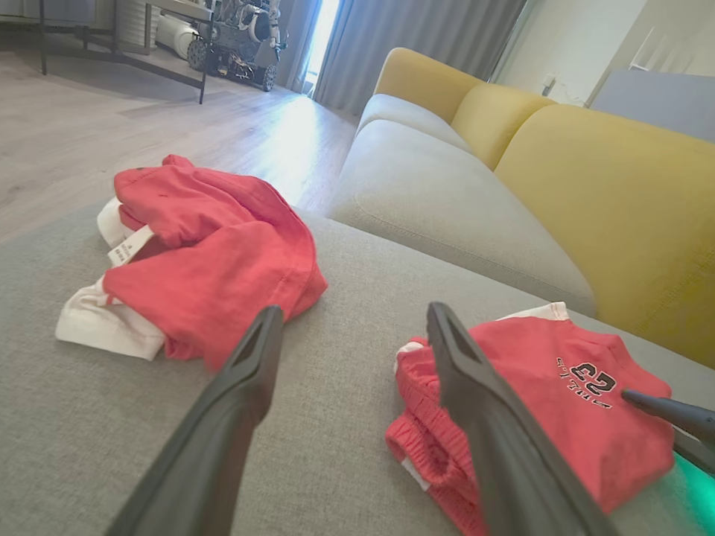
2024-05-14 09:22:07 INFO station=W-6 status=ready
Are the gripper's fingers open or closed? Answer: Open, with a gap between them.
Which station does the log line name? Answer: W-6
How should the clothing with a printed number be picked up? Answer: Pinch a fold gently and lift slowly.
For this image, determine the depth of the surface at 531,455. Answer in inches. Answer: 2.3 inches
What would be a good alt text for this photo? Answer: Two crumpled red and white garments lie on a grey surface beside a yellow and grey sofa.
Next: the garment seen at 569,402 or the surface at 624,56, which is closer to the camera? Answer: the garment seen at 569,402
